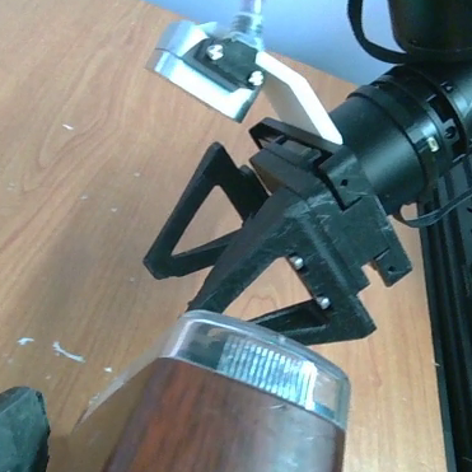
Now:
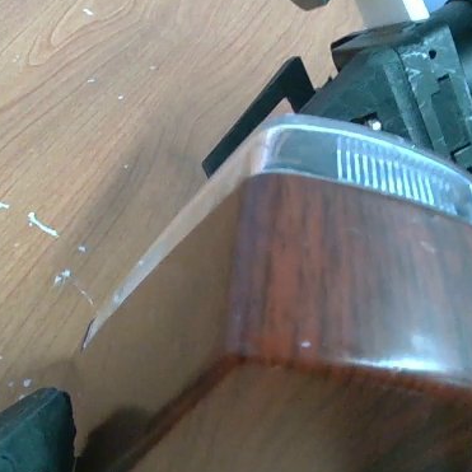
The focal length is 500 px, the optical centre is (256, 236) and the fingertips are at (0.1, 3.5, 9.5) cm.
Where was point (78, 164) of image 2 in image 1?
[89, 285]
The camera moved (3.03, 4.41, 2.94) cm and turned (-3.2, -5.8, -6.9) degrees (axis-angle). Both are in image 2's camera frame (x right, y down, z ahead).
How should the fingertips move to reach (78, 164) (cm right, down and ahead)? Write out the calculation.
Match in image 1: (89, 285)
Lens distortion: small
With the camera's turn undone = (89, 285) rotated by (3.2, 5.8, 6.9) degrees = (141, 239)
Parallax in y = 239 - 164 = 75 px
Pixels from centre = 239 - 236 = 3 px
Depth = (focal length * move down - pixels from centre * move ahead) / parallax = (500 * 4.41 - 3 * 2.94) / 75 = (2205 - 8.82) / 75 = 2196.18 / 75 = 29.3 cm
Right of the camera = (x - centre x) * depth / focal length = (78 - 256) * 29.3 / 500 = -10.4 cm
Down from the camera = (y - centre y) * depth / focal length = (164 - 236) * 29.3 / 500 = -4.2 cm
From the fingertips = (right, down, depth) - fingertips = (-10.4, -4.2, 29.3) - (0.1, 3.5, 9.5) = (-10.5, -7.7, 19.8) cm
Between the fingers? no
